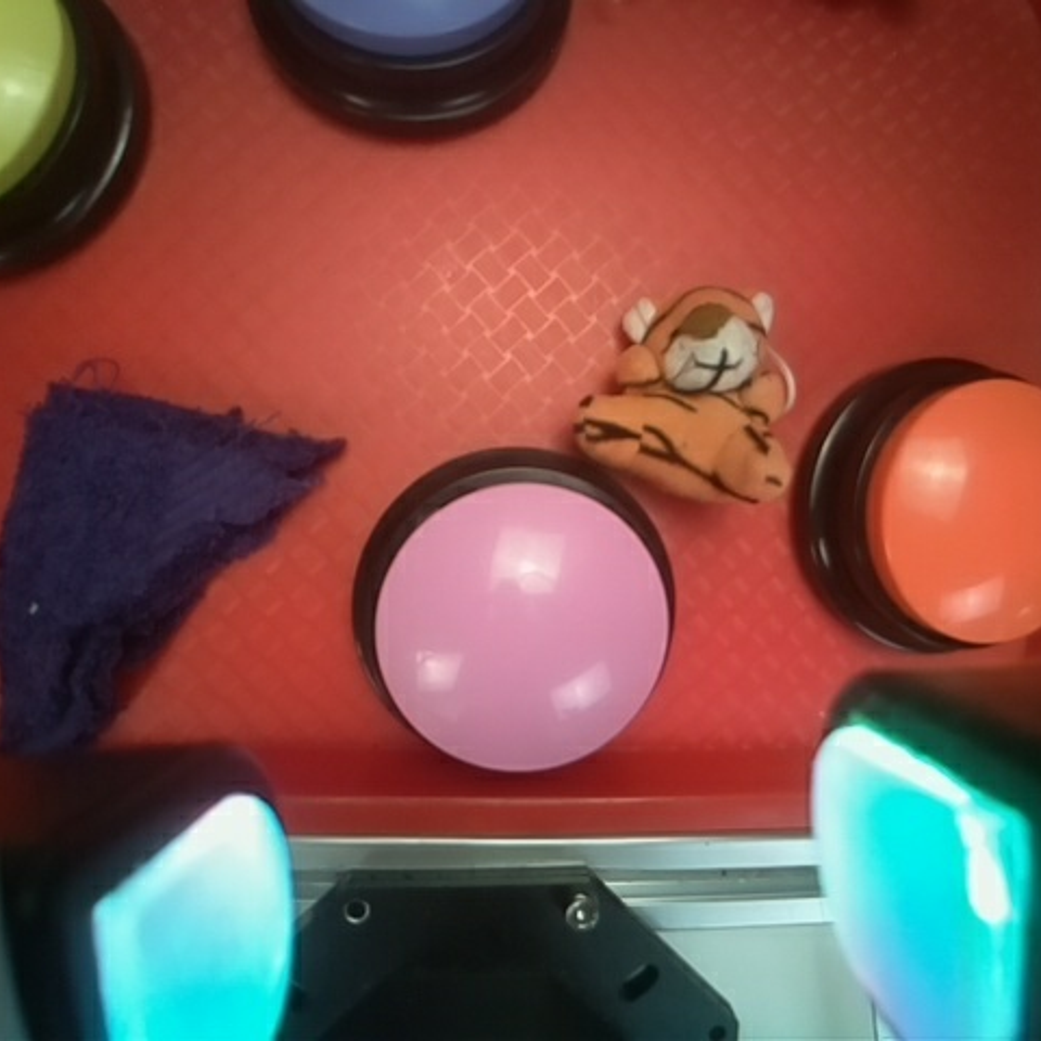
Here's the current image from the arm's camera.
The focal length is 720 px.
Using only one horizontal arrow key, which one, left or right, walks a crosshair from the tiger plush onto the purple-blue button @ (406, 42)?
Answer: Left.
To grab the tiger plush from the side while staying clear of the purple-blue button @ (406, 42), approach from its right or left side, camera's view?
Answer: Right.
